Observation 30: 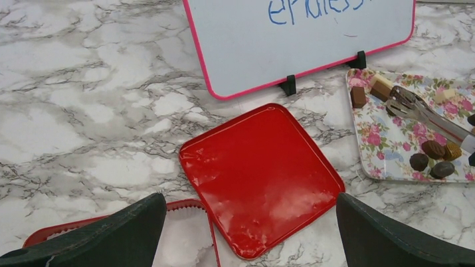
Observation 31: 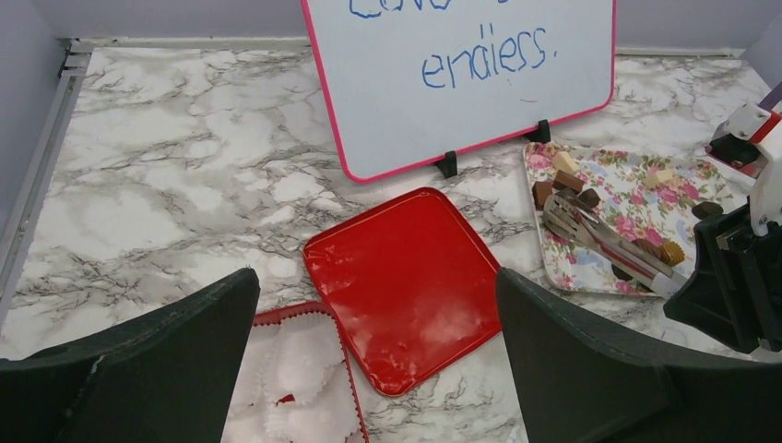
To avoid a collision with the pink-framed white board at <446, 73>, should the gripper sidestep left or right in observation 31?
Left
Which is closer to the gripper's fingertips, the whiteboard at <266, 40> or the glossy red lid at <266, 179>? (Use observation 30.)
The glossy red lid
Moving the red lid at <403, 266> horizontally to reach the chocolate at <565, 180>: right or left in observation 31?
Right
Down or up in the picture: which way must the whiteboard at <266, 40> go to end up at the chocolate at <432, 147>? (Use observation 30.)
Down
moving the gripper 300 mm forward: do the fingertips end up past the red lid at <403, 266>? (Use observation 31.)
Yes
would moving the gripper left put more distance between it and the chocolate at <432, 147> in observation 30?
Yes
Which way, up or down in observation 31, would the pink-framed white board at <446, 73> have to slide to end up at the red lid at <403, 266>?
Down
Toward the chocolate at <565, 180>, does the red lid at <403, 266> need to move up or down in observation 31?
Up
